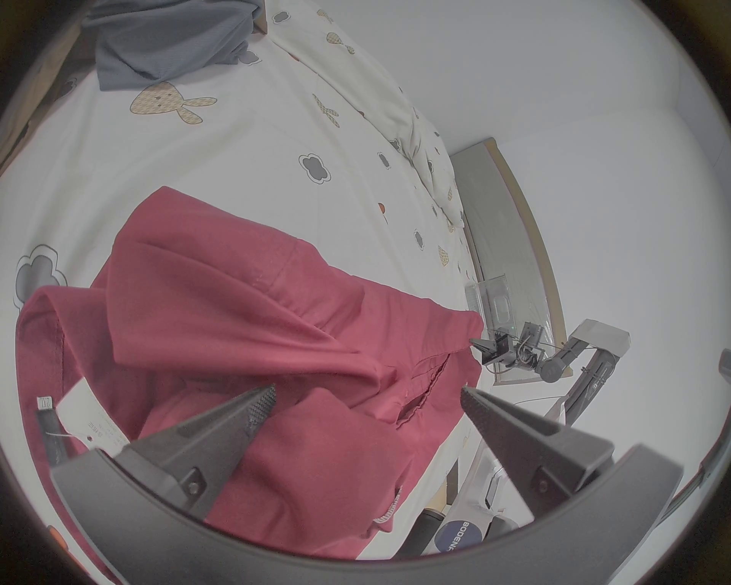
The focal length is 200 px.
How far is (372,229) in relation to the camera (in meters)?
0.274

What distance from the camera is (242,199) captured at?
135mm

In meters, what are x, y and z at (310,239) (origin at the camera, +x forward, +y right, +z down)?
(0.183, -0.053, -0.052)

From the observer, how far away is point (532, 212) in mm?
924

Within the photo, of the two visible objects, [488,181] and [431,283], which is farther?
[488,181]

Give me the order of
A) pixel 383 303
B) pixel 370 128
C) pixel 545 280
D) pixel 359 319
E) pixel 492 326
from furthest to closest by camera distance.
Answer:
pixel 545 280 > pixel 492 326 > pixel 370 128 > pixel 383 303 > pixel 359 319

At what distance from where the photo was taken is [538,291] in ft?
2.628

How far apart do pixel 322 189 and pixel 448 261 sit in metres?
0.450

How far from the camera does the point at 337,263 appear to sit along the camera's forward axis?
0.204m

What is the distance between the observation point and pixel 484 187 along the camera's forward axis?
998 mm

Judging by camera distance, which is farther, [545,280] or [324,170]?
[545,280]

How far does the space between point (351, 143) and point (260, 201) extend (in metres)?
0.248

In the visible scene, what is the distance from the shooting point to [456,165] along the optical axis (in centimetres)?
111.0

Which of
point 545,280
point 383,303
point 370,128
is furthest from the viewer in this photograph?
point 545,280

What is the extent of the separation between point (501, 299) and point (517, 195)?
797 millimetres

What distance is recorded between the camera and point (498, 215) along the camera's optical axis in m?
0.950

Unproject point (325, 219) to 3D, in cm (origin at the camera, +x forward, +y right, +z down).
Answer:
(20.5, -4.3, -8.0)

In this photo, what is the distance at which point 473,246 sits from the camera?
103.8 cm

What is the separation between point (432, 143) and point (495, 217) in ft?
1.773

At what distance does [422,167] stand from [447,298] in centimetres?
41.0

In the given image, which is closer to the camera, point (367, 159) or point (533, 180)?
point (367, 159)

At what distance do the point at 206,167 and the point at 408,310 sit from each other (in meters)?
0.245

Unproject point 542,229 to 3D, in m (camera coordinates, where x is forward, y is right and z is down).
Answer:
(0.888, 1.047, -0.378)
